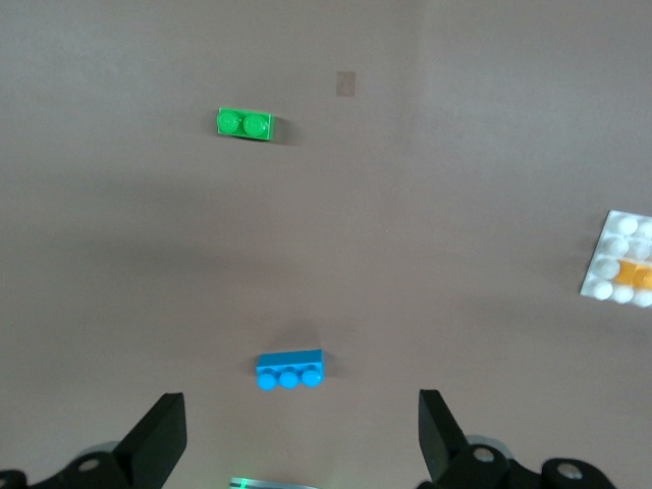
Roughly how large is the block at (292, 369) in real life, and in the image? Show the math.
Real span ≈ 9.5 cm
Opposite edges: (257, 372), (323, 367)
Span in the image = √((323 - 257)² + (372 - 367)²) = 66 px
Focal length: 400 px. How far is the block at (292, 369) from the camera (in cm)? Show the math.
Depth = focal length × real span / span in the image = 400 × 9.5 / 66 = 57.6 cm
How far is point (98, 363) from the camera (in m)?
0.609
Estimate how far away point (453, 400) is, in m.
0.625
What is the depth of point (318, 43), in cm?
48.8
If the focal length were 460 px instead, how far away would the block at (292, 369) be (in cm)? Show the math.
Depth = focal length × real span / span in the image = 460 × 9.5 / 66 = 66.2 cm
